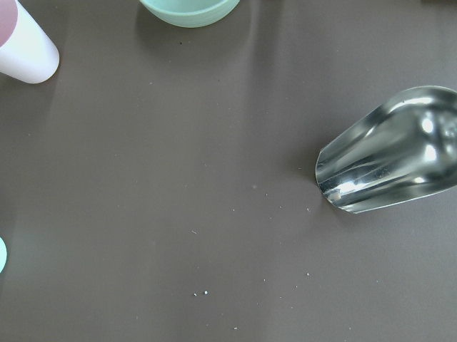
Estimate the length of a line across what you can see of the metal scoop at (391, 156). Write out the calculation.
True size: about 9.2 cm
Endpoints: (378, 106), (403, 202)
Size in pixels = sqrt((403 - 378)^2 + (202 - 106)^2) = 99 px
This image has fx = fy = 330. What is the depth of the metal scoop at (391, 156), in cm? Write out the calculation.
Distance = focal length * true size / size in pixels = 330 * 9.2 / 99 = 30.7 cm
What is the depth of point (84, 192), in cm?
36.2
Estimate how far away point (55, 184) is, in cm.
36.8
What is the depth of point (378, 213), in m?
0.327
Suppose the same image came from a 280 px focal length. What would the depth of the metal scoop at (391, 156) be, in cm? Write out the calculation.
Distance = focal length * true size / size in pixels = 280 * 9.2 / 99 = 26.0 cm
